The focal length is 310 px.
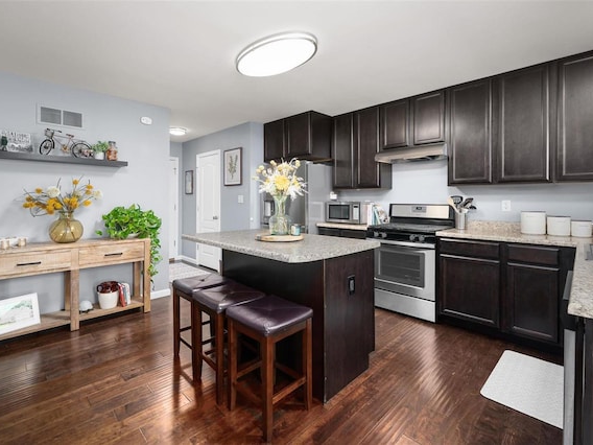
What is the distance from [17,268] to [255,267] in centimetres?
205

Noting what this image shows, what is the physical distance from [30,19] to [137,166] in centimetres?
179

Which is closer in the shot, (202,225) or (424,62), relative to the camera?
(424,62)

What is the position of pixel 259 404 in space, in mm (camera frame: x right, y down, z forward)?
(-219, 1066, 1811)

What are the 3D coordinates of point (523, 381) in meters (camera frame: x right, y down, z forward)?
(1.53, 1.07, 2.14)

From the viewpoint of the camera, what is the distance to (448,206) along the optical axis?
11.9 ft

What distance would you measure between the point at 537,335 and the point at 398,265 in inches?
49.8

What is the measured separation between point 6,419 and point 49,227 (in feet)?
6.40

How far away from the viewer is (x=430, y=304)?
315 cm

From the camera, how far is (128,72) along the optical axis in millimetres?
2852

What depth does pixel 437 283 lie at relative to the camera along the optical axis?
10.2 feet

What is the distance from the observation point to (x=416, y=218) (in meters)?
3.87

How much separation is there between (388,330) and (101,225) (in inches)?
128

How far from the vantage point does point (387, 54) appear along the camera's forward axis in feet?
8.45

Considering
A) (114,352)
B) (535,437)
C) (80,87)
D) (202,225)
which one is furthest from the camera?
(202,225)

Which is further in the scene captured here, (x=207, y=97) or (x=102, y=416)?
(x=207, y=97)

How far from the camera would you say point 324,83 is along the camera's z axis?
317 centimetres

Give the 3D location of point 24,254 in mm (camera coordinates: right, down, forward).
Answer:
(-2321, 272, 2582)

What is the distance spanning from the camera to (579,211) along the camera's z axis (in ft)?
9.53

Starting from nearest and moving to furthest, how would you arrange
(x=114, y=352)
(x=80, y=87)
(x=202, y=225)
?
(x=114, y=352), (x=80, y=87), (x=202, y=225)

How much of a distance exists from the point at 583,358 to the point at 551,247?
6.54ft

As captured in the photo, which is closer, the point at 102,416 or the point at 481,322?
the point at 102,416

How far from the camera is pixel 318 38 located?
7.54ft
